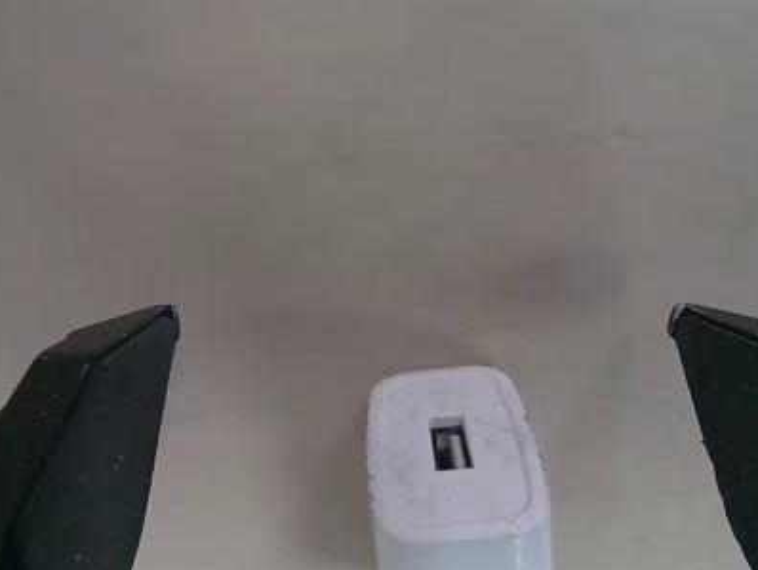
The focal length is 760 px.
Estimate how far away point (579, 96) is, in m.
0.093
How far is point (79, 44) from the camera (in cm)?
9.1
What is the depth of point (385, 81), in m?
0.093
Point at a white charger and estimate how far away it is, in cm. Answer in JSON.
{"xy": [458, 529], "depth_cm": 9.0}
